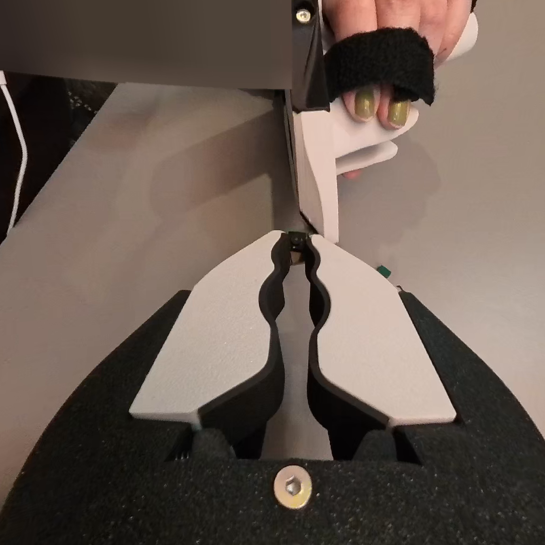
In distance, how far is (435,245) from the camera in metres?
0.20

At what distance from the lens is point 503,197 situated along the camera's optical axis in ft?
0.69

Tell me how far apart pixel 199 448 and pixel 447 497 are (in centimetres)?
4.1

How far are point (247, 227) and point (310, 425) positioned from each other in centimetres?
12.7

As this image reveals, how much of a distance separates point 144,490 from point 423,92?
159mm

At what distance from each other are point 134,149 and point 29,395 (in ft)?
0.57

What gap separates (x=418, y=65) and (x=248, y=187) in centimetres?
13.1

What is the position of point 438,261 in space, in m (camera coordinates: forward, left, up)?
(0.200, -0.107, 0.008)

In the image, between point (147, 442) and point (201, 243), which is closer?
point (147, 442)

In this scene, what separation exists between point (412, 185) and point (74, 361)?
9.53 inches

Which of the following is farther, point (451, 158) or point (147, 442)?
point (451, 158)

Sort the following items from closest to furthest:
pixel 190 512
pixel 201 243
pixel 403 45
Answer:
pixel 190 512 < pixel 403 45 < pixel 201 243

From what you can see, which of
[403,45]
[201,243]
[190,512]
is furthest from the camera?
[201,243]

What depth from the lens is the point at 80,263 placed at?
0.733ft

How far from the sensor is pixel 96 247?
0.742 ft

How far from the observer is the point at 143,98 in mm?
266

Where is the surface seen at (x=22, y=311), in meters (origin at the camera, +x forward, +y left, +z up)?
(0.216, 0.153, -0.023)

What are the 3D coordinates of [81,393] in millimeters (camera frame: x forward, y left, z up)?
(71, 38, -24)

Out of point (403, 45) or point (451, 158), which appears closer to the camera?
point (403, 45)

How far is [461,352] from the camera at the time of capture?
0.07 meters

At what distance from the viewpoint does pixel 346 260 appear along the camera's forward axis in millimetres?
107

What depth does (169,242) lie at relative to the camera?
0.22 metres

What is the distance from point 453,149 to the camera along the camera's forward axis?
0.22 metres
